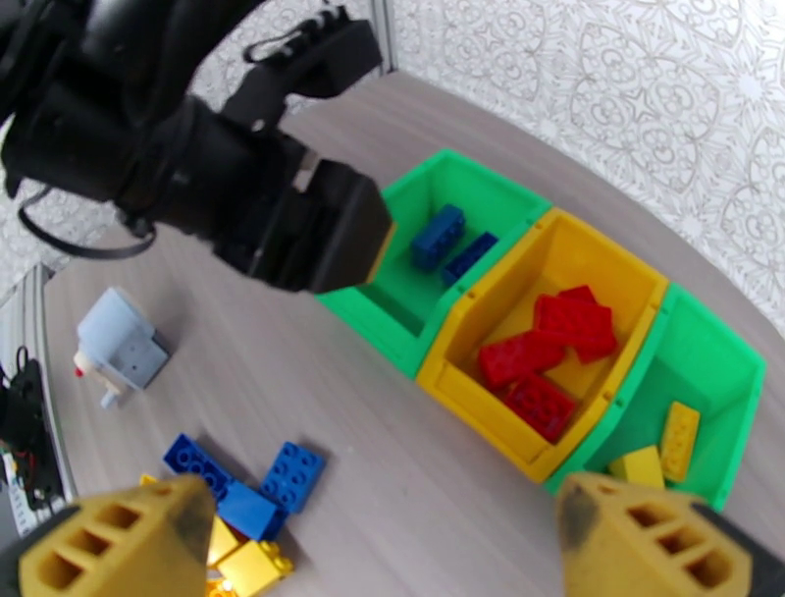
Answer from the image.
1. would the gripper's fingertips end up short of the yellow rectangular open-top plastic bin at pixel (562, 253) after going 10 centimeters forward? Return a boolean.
true
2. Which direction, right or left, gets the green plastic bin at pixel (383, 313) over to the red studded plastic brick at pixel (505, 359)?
right
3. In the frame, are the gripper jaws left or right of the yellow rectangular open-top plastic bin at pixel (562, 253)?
left
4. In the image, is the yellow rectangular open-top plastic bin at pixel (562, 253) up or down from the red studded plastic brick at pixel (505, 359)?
up
